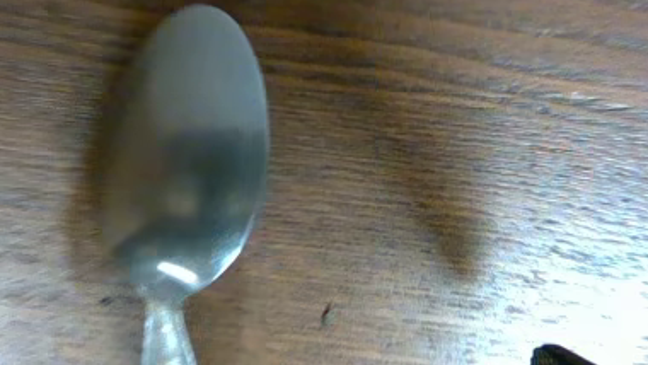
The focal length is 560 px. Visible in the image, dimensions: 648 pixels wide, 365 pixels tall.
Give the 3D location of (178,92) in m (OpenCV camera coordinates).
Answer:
(-0.023, -0.014, 0.085)

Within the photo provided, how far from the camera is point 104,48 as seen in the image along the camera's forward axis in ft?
0.279

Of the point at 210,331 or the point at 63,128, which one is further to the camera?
the point at 210,331

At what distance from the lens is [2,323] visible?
107mm

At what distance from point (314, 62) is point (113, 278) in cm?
5.7

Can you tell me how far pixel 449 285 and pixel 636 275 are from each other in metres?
0.035

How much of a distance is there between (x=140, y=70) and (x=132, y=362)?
0.063 metres

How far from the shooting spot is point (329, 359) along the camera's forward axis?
0.379 ft

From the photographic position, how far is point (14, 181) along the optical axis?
0.094m

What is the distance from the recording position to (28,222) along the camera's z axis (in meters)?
0.098

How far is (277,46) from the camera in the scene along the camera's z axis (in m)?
0.087

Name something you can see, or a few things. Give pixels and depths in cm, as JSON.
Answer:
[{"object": "spoon", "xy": [185, 166], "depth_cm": 8.9}]

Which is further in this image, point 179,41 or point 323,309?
point 323,309

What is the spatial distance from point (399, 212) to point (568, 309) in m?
0.041

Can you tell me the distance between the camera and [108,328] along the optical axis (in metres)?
0.109

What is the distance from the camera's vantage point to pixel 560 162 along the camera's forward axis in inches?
3.89

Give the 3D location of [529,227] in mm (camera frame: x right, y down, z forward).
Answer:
(37, 8, 104)
